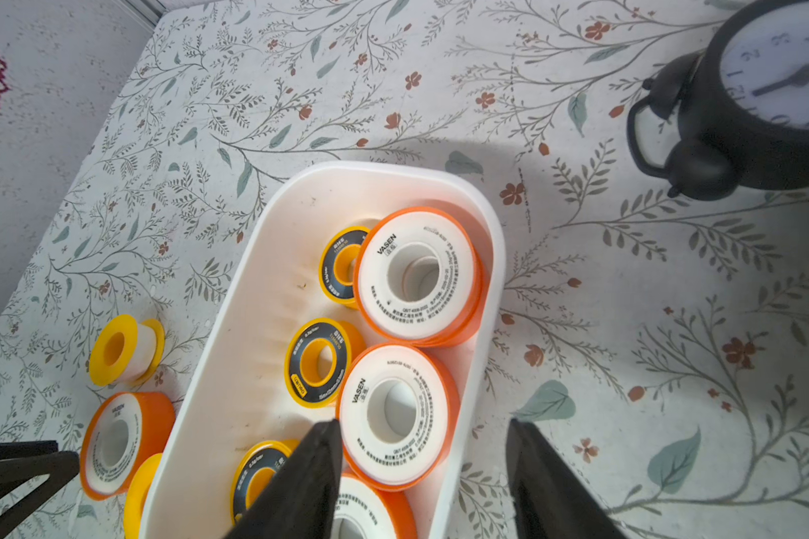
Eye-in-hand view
Query: If you ran np.flipud on the photo, which side would the yellow sealing tape spool at [128, 350] appear on, right or left?
Result: Left.
Query: If someone denied that the clock is nearer the camera than the orange spool at [128, 432], would they be wrong or right?
Result: Wrong.
Query: Does `assert z(the clock) <= z(the orange spool at [128, 432])` pass, with z the distance along the camera's optical axis?
Result: Yes.
Query: Where would you grab the clock, its right or left side, to pull it out toward the nearest side edge of the image?
Result: Right.
Query: If the camera pans left, will the clock drift toward the middle of the frame?
Result: No.
Query: Gripper's leading side when heading for the yellow sealing tape spool at [128, 350], camera view: left or right?
Result: Left.
